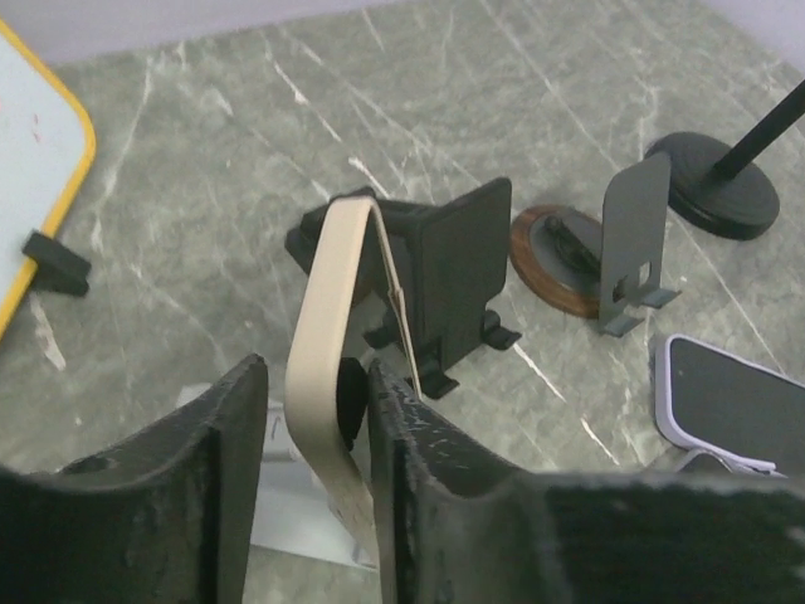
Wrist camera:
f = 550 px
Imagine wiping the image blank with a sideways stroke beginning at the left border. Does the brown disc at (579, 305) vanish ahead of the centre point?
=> no
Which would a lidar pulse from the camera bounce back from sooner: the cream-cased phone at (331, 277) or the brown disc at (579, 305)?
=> the cream-cased phone
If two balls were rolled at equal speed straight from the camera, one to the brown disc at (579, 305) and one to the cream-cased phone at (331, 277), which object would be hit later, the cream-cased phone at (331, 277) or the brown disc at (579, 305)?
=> the brown disc
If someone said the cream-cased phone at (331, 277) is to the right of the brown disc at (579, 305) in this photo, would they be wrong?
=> yes
